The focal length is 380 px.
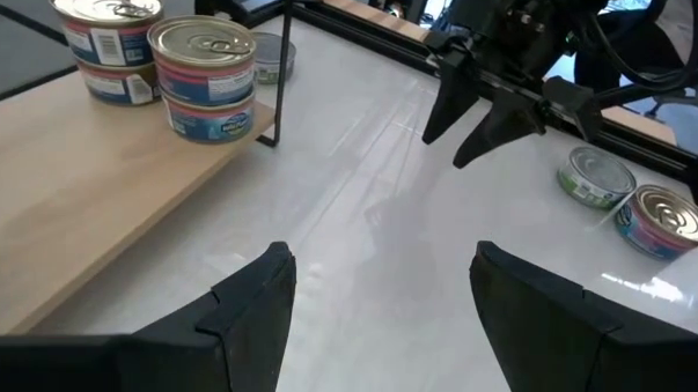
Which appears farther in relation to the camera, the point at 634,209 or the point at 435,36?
the point at 634,209

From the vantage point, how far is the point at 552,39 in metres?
0.30

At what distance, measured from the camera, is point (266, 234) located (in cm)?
35.7

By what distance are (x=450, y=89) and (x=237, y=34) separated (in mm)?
202

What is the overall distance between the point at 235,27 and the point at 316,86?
0.22m

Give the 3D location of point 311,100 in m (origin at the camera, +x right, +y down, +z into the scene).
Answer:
(-0.052, -0.135, 0.527)

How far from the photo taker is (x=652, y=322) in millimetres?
61

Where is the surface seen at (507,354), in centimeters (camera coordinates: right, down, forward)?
(3.6, 3.6, 8.5)

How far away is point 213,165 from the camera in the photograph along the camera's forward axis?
334 millimetres

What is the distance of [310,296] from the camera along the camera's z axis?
1.050ft

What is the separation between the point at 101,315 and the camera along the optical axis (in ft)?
0.91

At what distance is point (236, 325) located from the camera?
2.51 inches

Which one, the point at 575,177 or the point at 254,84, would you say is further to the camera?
the point at 575,177

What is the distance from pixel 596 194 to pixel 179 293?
18.82 inches

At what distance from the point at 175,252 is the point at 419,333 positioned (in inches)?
8.72

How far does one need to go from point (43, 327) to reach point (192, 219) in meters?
0.14

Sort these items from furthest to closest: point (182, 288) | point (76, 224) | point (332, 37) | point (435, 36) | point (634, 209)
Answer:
1. point (332, 37)
2. point (634, 209)
3. point (435, 36)
4. point (182, 288)
5. point (76, 224)

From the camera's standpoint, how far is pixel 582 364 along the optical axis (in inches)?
2.42

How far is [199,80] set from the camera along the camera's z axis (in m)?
0.30

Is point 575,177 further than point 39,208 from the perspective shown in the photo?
Yes

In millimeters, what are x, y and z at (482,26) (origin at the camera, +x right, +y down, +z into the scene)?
(102, -131, 287)

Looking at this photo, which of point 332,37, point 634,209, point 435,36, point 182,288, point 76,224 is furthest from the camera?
point 332,37

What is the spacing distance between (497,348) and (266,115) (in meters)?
0.35
